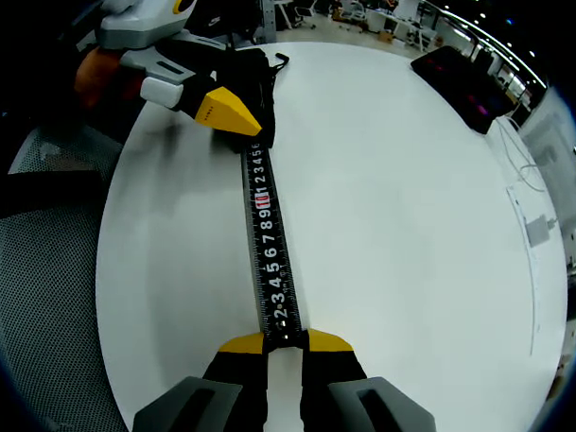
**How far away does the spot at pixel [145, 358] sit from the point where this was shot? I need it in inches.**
about 4.1 inches

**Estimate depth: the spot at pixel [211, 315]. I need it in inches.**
about 4.8 inches

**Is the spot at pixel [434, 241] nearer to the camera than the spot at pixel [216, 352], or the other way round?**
the spot at pixel [216, 352]

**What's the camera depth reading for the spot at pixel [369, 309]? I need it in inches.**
about 4.8 inches

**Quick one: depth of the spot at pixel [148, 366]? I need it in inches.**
about 4.0 inches

